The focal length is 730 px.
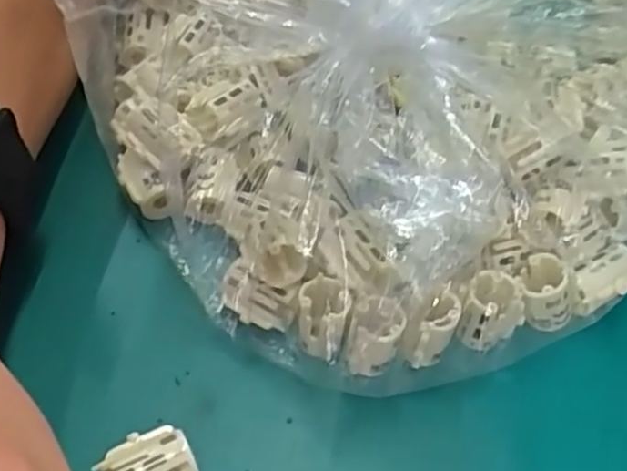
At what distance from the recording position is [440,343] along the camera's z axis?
0.647 feet

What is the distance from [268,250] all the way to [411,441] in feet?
0.211

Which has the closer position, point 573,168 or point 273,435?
point 273,435

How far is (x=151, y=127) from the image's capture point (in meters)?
0.226

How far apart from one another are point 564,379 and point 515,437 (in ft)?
0.075

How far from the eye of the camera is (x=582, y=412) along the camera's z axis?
199mm

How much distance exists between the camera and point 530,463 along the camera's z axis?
0.630 feet

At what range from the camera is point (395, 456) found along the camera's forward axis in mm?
191

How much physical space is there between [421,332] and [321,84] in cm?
6.9

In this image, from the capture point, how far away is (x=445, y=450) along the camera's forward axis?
0.633ft

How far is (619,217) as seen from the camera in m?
0.220

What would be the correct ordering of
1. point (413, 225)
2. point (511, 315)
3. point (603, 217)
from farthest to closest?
1. point (603, 217)
2. point (511, 315)
3. point (413, 225)

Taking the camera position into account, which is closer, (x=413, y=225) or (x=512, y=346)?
(x=413, y=225)

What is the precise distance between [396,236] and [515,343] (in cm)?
6.0

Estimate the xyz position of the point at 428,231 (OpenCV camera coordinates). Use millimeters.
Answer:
(27, -1, 175)

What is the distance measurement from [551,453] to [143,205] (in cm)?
14.0

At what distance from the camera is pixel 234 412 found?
0.197 m

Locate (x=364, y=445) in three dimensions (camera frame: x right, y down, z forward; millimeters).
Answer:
(14, 56, 193)

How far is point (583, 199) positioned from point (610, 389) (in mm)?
55

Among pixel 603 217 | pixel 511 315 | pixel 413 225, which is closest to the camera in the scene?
pixel 413 225

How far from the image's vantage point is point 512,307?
7.79 inches

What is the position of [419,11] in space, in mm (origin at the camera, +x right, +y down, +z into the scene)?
(26, -54, 179)

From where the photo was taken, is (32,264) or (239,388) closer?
(239,388)
